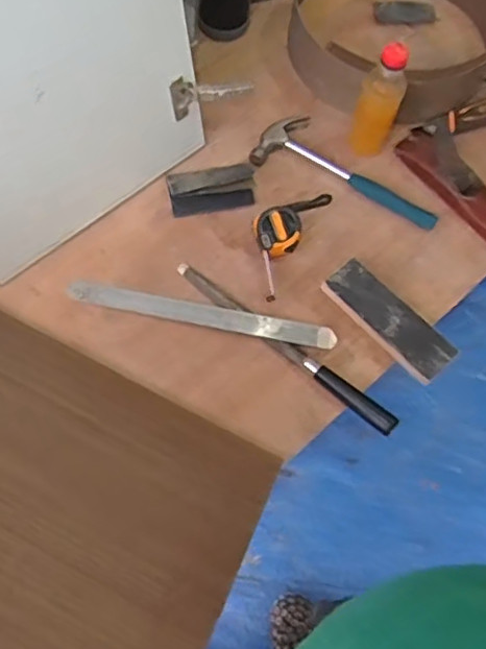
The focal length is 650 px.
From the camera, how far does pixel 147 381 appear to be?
0.768 meters

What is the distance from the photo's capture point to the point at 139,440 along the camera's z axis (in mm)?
650

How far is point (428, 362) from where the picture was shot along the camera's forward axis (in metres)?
0.776

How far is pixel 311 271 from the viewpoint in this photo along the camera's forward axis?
0.852 meters

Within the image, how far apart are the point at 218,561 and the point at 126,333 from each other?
0.324m

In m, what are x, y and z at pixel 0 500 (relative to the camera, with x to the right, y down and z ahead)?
(-0.197, 0.143, 0.516)

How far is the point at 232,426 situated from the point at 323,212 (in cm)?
32.0

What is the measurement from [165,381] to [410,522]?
0.756 meters

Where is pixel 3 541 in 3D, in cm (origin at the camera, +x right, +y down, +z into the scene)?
(-18.2, 16.5, 48.4)

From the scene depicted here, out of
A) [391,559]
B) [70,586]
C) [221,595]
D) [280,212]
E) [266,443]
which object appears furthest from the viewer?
[391,559]

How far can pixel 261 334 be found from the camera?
2.592 ft

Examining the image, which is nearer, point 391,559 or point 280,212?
point 280,212

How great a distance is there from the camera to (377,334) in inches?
31.33

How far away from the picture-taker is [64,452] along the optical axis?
23.43 inches

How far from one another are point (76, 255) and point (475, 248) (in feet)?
1.691

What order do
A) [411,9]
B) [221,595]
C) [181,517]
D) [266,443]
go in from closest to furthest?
[221,595]
[181,517]
[266,443]
[411,9]

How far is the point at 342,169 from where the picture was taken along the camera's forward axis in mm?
890

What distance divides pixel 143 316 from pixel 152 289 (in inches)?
1.79

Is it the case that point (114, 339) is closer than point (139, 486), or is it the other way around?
point (139, 486)

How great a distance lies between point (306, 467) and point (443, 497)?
0.279 meters

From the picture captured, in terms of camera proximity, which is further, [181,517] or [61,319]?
[61,319]

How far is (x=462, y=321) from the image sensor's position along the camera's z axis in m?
1.456

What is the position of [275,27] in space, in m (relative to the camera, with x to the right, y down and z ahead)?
(0.050, -0.461, 1.000)
